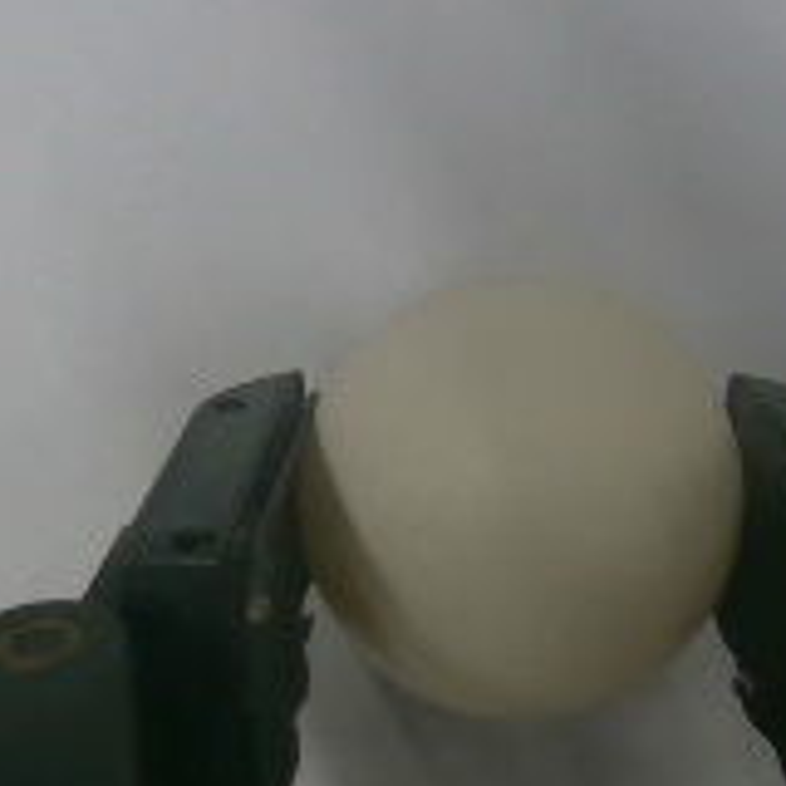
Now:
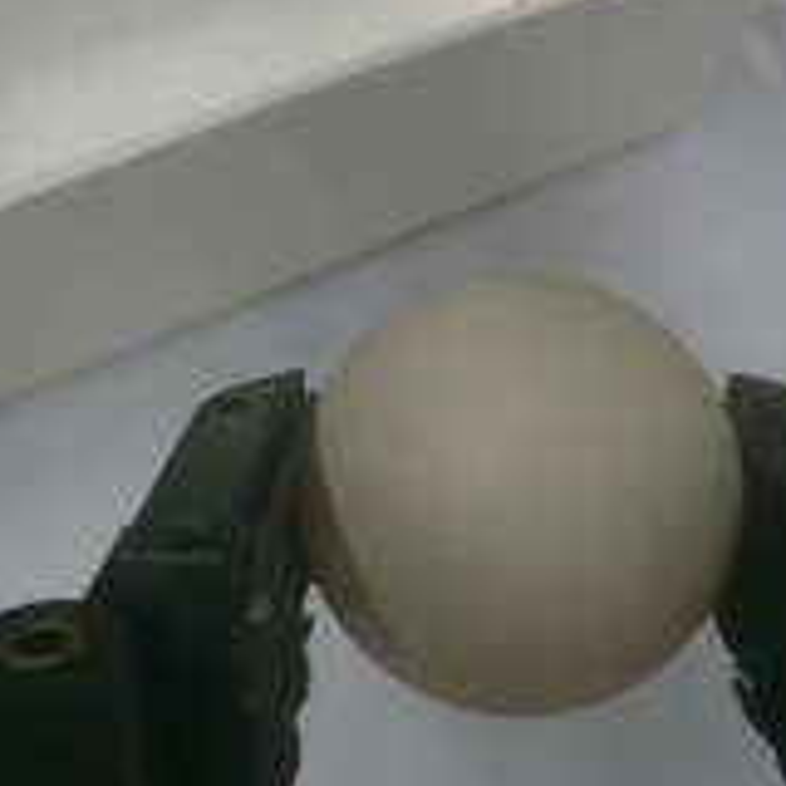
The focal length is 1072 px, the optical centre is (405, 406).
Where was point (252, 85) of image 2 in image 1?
out of view
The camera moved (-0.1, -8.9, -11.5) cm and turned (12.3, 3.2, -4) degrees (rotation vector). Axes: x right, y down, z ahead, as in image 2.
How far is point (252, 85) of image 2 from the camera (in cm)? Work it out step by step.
Same point in image 1: out of view, so can't triangulate
Estimated depth ≈ 31.1 cm
